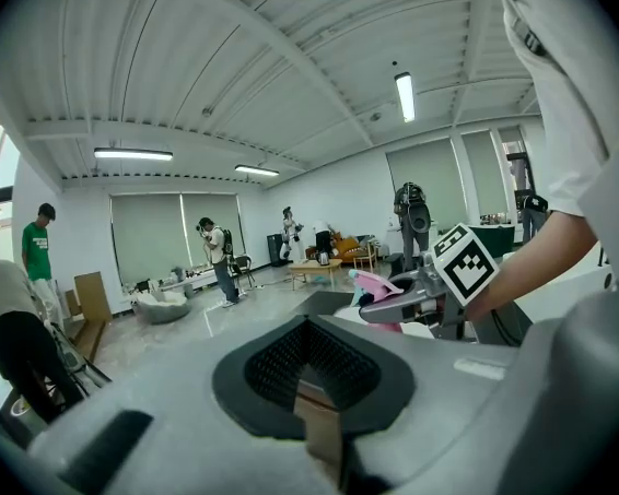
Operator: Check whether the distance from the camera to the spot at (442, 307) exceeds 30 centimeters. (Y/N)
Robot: N
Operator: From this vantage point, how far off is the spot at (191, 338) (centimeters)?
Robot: Approximately 168 centimeters
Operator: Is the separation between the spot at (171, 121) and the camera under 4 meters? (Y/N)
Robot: Y
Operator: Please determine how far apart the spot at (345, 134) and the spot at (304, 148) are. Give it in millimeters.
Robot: Approximately 962 millimeters
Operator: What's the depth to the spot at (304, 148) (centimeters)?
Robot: Approximately 344 centimeters
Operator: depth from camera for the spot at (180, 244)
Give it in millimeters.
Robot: Approximately 3534 millimeters
